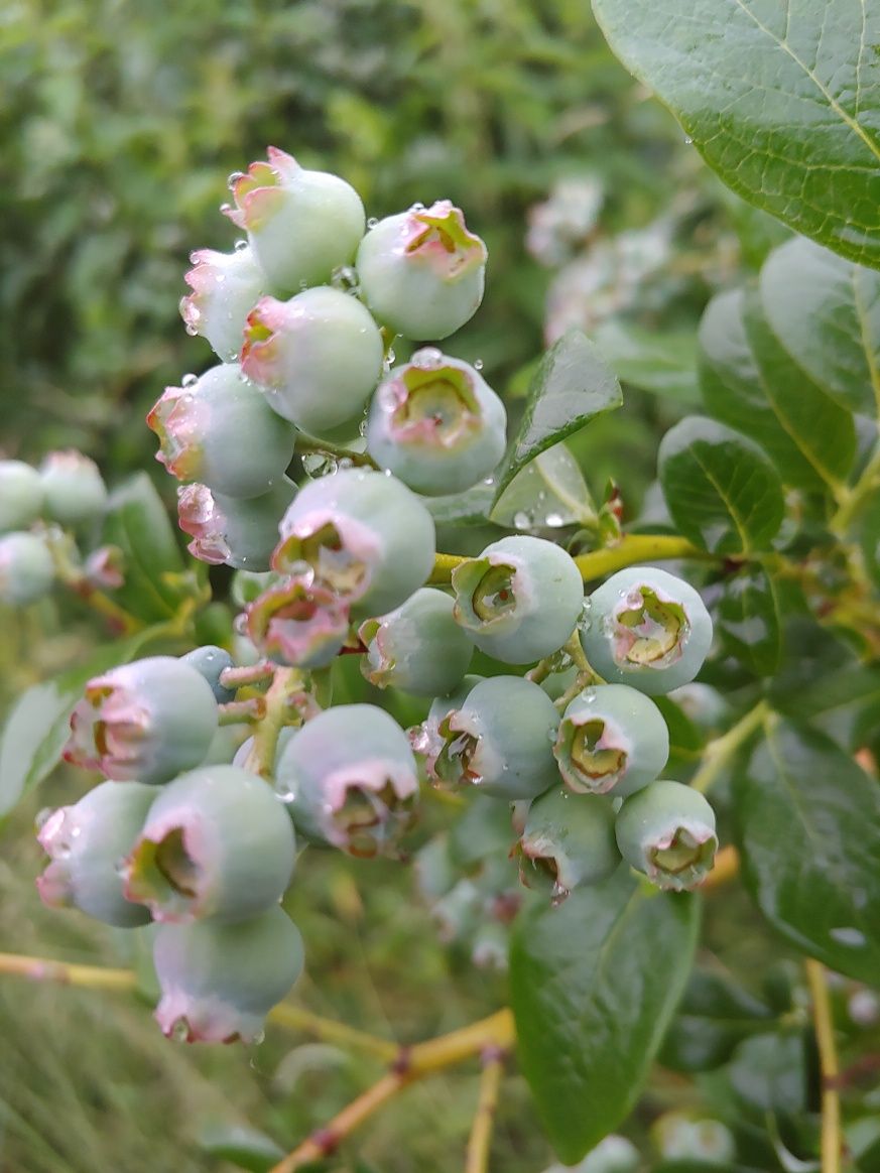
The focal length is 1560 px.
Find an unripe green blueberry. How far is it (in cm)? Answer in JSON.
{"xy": [212, 849], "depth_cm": 10.4}
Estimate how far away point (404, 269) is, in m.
0.114
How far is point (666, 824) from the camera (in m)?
0.120
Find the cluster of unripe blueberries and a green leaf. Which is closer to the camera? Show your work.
Cluster of unripe blueberries: at (363, 608), depth ≈ 10.8 cm
Green leaf: at (598, 1001), depth ≈ 15.6 cm
Compare the depths: 10.8 < 15.6
Answer: cluster of unripe blueberries
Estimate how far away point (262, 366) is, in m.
0.110
